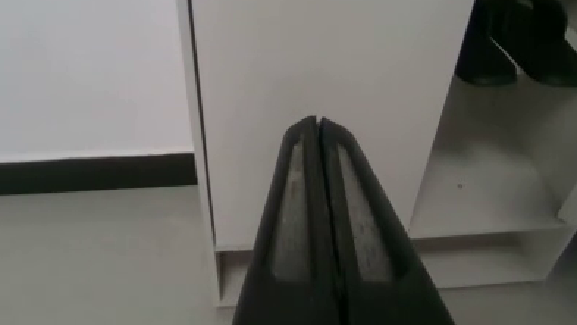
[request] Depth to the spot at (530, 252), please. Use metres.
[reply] Around 0.734 m.
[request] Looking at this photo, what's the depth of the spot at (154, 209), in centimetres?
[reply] Around 78.0 cm.
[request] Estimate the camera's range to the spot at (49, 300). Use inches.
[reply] Around 26.2 in.
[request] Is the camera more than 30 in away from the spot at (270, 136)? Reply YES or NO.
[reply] NO.
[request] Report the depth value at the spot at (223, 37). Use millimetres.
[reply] Around 375 mm.
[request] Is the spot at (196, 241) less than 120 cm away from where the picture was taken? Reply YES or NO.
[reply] YES.
